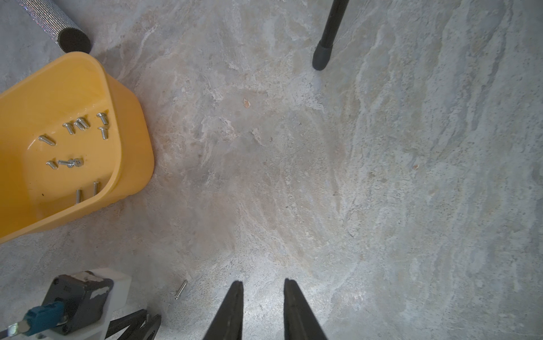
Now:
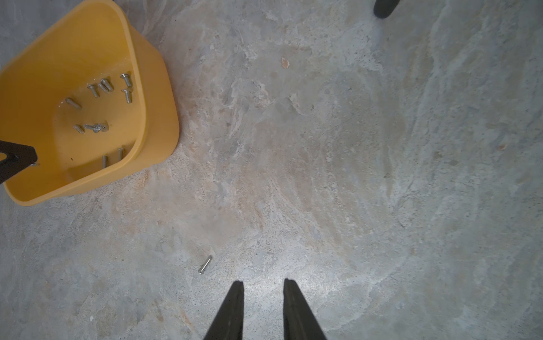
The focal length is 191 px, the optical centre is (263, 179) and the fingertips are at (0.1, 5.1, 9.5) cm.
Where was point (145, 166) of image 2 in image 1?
[121, 197]
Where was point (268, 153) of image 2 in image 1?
[236, 179]
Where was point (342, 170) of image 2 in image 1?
[299, 191]
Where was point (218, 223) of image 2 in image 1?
[193, 247]
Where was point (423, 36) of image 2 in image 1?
[350, 83]
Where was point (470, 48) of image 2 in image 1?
[384, 93]
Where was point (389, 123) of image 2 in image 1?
[332, 150]
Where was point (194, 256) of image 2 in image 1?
[169, 282]
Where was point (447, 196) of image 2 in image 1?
[382, 207]
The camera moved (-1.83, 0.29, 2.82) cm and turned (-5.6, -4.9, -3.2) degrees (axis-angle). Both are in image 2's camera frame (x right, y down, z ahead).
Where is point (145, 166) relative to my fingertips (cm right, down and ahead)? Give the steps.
In image 1: (121, 197)
Lens distortion: small
Without the rotation = (121, 197) rotated by (5.6, 4.9, 3.2) degrees = (145, 171)
Disparity in y = 171 - 166 = 5 px, too small to triangulate
Depth ≈ 23.2 cm
Right of the camera = (x - centre x) × depth / focal length = (145 - 263) × 23.2 / 191 = -14.3 cm
Down from the camera = (y - centre y) × depth / focal length = (166 - 179) × 23.2 / 191 = -1.6 cm
Offset = (right, down, depth) - fingertips = (-14.3, -1.6, 23.2) - (0.1, 5.1, 9.5) = (-14.4, -6.7, 13.7) cm
Between the fingers? no
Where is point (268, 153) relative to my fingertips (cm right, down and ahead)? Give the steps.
In image 1: (236, 179)
Lens distortion: small
Without the rotation = (236, 179) rotated by (5.6, 4.9, 3.2) degrees = (253, 159)
Disparity in x = 253 - 268 = -15 px
Pixels from centre = 253 - 263 = -10 px
Depth = (focal length × move right - pixels from centre × move ahead) / disparity = (191 × (-1.83) - (-10) × 2.82) / (-15) = (-349.53 - (-28.2)) / (-15) = -321.33 / (-15) = 21.4 cm
Right of the camera = (x - centre x) × depth / focal length = (268 - 263) × 21.4 / 191 = 0.6 cm
Down from the camera = (y - centre y) × depth / focal length = (153 - 179) × 21.4 / 191 = -2.9 cm
Offset = (right, down, depth) - fingertips = (0.6, -2.9, 21.4) - (0.1, 5.1, 9.5) = (0.5, -8.0, 11.9) cm
Between the fingers? no
